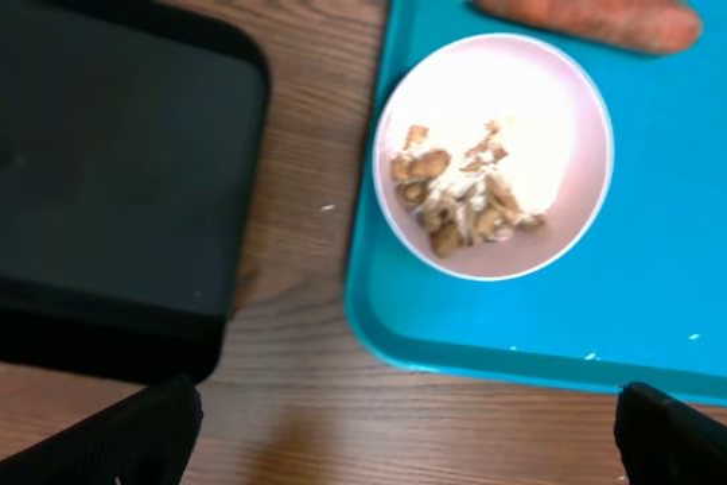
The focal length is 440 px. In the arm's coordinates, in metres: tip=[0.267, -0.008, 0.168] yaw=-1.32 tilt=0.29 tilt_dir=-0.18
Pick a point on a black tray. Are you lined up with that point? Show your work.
Black tray: pixel (125, 82)
Where the gripper would land: (372, 245)
Gap right in the picture ~ -0.129 m
Gap up in the picture ~ 0.090 m
Picture right, in the arm's axes = (cos(yaw), sin(yaw)) = (cos(-1.32), sin(-1.32)) = (0.248, -0.969)
Picture up, in the arm's axes = (-sin(yaw), cos(yaw)) = (0.969, 0.248)
Move = gap right * picture right + gap up * picture up = -0.129 * (0.248, -0.969) + 0.090 * (0.969, 0.248) = (0.055, 0.147) m
Goal = tip + move = (0.267, -0.008) + (0.055, 0.147) = (0.322, 0.139) m
Length of the move = sqrt(0.055**2 + 0.147**2) = 0.157 m
Lined up (within 0.02 m)? 0.157 >= 0.02, so no
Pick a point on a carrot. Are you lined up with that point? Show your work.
Carrot: pixel (648, 26)
Where the gripper would land: (372, 245)
Gap right in the picture ~ 0.146 m
Gap up in the picture ~ 0.122 m
Picture right, in the arm's axes = (cos(yaw), sin(yaw)) = (cos(-1.32), sin(-1.32)) = (0.248, -0.969)
Picture up, in the arm's axes = (-sin(yaw), cos(yaw)) = (0.969, 0.248)
Move = gap right * picture right + gap up * picture up = 0.146 * (0.248, -0.969) + 0.122 * (0.969, 0.248) = (0.154, -0.111) m
Goal = tip + move = (0.267, -0.008) + (0.154, -0.111) = (0.421, -0.119) m
Length of the move = sqrt(0.154**2 + (-0.111)**2) = 0.190 m
Lined up (within 0.02 m)? 0.190 >= 0.02, so no
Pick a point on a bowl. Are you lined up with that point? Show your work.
Bowl: pixel (496, 74)
Where the gripper would land: (372, 245)
Gap right in the picture ~ 0.062 m
Gap up in the picture ~ 0.094 m
Picture right, in the arm's axes = (cos(yaw), sin(yaw)) = (cos(-1.32), sin(-1.32)) = (0.248, -0.969)
Picture up, in the arm's axes = (-sin(yaw), cos(yaw)) = (0.969, 0.248)
Move = gap right * picture right + gap up * picture up = 0.062 * (0.248, -0.969) + 0.094 * (0.969, 0.248) = (0.106, -0.037) m
Goal = tip + move = (0.267, -0.008) + (0.106, -0.037) = (0.373, -0.045) m
Length of the move = sqrt(0.106**2 + (-0.037)**2) = 0.112 m
Lined up (within 0.02 m)? 0.112 >= 0.02, so no
